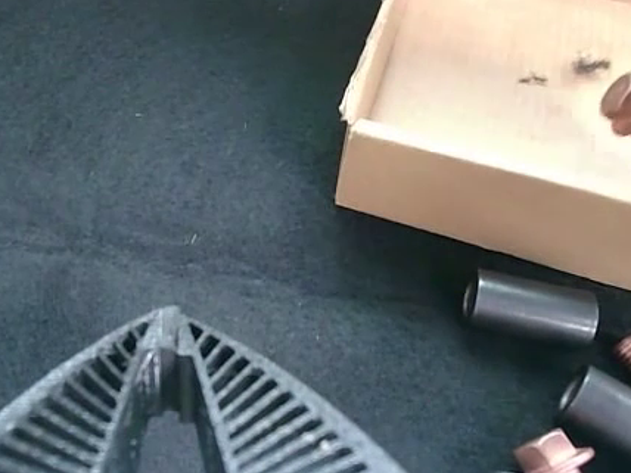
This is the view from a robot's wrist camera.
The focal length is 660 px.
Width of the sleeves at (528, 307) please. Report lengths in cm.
1.6 cm
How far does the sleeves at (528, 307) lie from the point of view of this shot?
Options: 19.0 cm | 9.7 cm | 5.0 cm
19.0 cm
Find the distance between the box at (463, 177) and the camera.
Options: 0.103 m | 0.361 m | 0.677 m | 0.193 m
0.193 m
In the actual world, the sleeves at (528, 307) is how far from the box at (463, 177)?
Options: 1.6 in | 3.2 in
1.6 in
